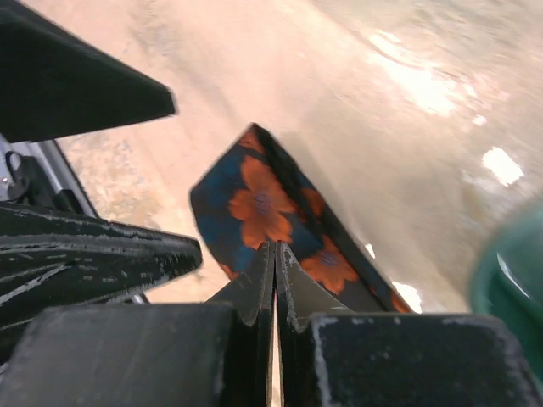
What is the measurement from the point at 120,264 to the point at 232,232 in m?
0.109

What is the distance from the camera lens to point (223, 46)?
25.8 centimetres

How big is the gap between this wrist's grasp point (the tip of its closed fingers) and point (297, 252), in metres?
0.045

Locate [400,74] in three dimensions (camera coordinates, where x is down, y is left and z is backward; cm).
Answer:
(-8.1, -7.4, -19.9)

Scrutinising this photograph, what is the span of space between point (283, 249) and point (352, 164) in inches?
4.01

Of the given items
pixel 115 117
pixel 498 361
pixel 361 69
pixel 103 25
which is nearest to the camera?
pixel 498 361

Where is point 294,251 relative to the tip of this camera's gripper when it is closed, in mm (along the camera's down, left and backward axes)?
(7, -11, -42)

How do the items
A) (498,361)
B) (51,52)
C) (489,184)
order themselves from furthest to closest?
(489,184)
(51,52)
(498,361)

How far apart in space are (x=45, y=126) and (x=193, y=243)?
0.318 feet

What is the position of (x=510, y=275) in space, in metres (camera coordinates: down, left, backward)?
(0.035, -0.124, -0.176)

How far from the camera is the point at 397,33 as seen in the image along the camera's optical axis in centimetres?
19.8

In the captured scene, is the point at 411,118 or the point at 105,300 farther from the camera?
the point at 411,118

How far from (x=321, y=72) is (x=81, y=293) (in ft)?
0.631

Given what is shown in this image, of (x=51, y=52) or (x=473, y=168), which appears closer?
(x=51, y=52)

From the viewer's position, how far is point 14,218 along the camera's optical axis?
0.071 meters

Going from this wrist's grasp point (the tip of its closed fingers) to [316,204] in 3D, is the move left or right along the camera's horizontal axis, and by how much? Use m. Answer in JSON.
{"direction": "right", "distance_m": 0.027}

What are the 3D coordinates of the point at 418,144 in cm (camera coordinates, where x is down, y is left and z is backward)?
(-3.8, -8.3, -19.6)

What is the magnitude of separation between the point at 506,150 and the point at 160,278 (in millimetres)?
182

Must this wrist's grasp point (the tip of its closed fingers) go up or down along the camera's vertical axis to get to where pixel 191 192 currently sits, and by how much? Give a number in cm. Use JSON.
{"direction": "up", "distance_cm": 2.8}

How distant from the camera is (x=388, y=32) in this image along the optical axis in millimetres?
201

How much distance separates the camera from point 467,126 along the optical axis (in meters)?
0.184

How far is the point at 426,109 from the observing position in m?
0.193

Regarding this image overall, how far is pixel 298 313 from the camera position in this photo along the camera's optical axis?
75 millimetres

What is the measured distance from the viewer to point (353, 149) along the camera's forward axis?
0.215 m

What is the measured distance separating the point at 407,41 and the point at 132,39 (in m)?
0.246

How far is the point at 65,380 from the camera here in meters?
0.029
